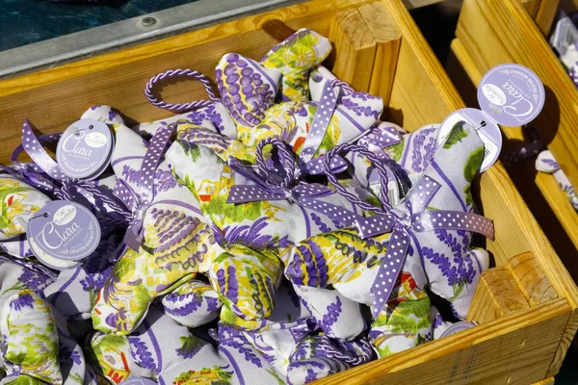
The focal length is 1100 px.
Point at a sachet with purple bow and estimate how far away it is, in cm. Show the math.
Position in the image: (405, 247)
Endpoints: (356, 299), (482, 145)
Apparent size = √((482 - 356)² + (299 - 145)²) = 199 px
True size ≈ 10.7 cm
Distance from the camera = focal length × true size / apparent size = 1100 × 10.7 / 199 = 59.1 cm
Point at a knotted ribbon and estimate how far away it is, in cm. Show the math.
Position in the image: (403, 223)
Endpoints: (324, 166), (491, 237)
Apparent size = √((491 - 324)² + (237 - 166)²) = 181 px
True size ≈ 9.8 cm
Distance from the camera = focal length × true size / apparent size = 1100 × 9.8 / 181 = 59.6 cm
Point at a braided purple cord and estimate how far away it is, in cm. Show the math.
Position in the image: (180, 105)
Endpoints: (144, 89), (214, 92)
Apparent size = √((214 - 144)² + (92 - 89)²) = 70 px
True size ≈ 4.3 cm
Distance from the camera = focal length × true size / apparent size = 1100 × 4.3 / 70 = 67.6 cm
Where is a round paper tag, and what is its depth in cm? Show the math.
Position in the image: (64, 231)
Endpoints: (27, 229), (99, 234)
Apparent size = √((99 - 27)² + (234 - 229)²) = 72 px
True size ≈ 3.9 cm
Distance from the camera = focal length × true size / apparent size = 1100 × 3.9 / 72 = 59.6 cm
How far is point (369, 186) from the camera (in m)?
0.647
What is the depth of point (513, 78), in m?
0.630
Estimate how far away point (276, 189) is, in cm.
59.5
